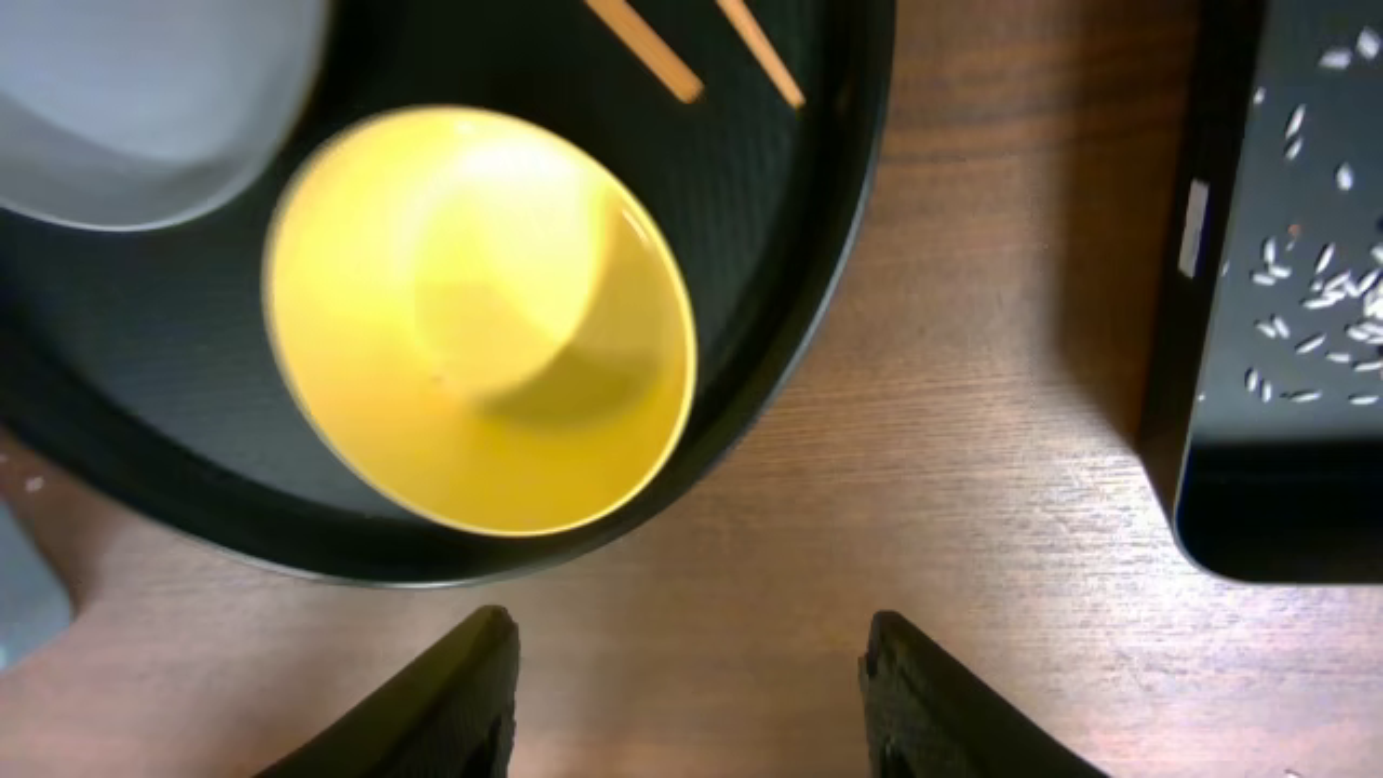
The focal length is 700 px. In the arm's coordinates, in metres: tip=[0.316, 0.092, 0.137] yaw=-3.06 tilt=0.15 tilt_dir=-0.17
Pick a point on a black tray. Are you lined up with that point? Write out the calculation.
Black tray: at (145, 398)
Going straight down, the gripper lands at: (751, 337)
Offset right in the picture ≈ -0.237 m
Offset up in the picture ≈ -0.040 m
Picture right, in the arm's axes = (cos(yaw), sin(yaw)) = (cos(-3.06), sin(-3.06)) = (-0.997, -0.082)
Picture up, in the arm's axes = (-sin(yaw), cos(yaw)) = (0.082, -0.997)
Move = offset right * picture right + offset up * picture up = -0.237 * (-0.997, -0.082) + (-0.040) * (0.082, -0.997) = (0.233, 0.059) m
New position = tip + move = (0.316, 0.092) + (0.233, 0.059) = (0.549, 0.151) m
Distance to move = sqrt(0.233^2 + 0.059^2) = 0.240 m
Lined up (within 0.02 m)? 0.240 >= 0.02, so no
